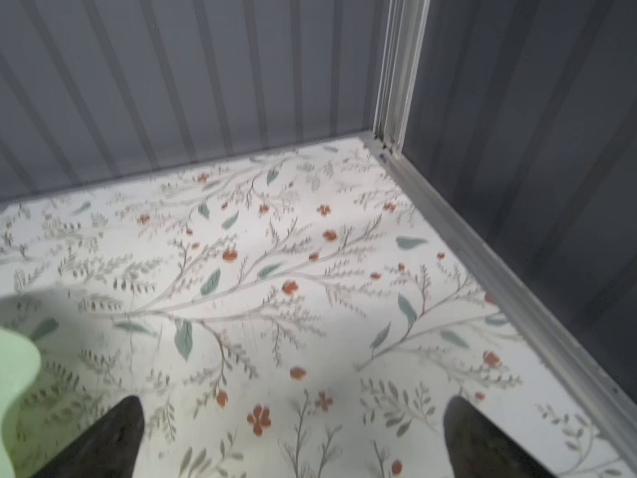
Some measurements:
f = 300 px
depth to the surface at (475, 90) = 34.2 centimetres
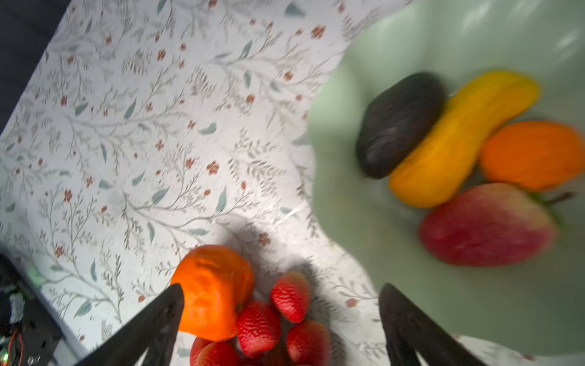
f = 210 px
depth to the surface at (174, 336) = 8.3 centimetres
